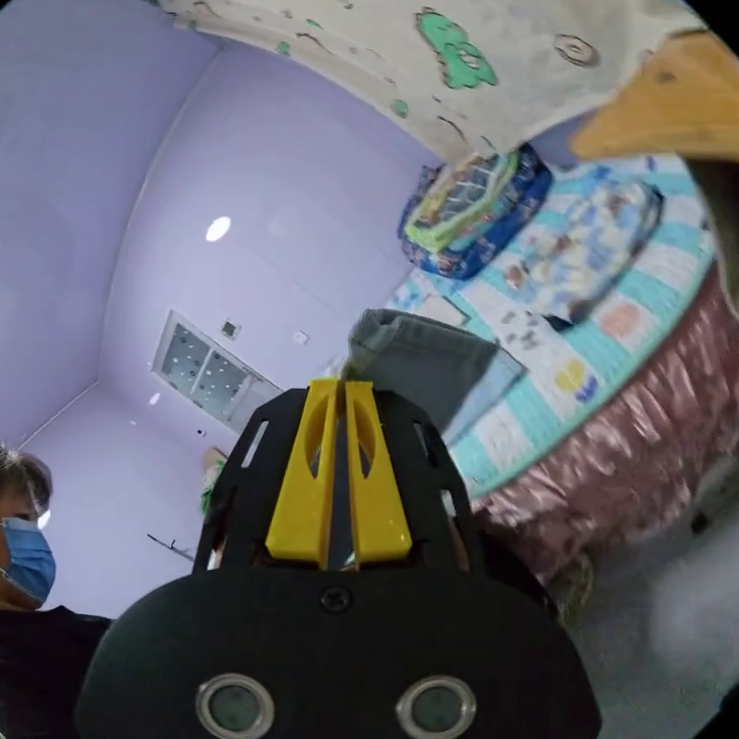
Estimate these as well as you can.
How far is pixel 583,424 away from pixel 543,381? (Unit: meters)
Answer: 0.1 m
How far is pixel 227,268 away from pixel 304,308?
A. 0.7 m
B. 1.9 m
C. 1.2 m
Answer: A. 0.7 m
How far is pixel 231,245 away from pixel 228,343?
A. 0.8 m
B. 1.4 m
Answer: A. 0.8 m
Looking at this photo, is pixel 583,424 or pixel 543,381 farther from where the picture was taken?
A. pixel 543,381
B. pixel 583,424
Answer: A. pixel 543,381
